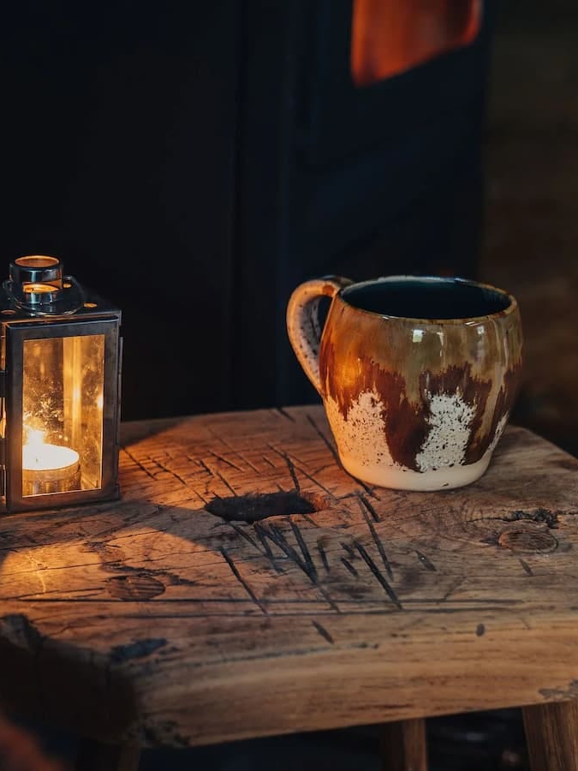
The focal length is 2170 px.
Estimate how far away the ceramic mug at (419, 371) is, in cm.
105.8
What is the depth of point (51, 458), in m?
1.055
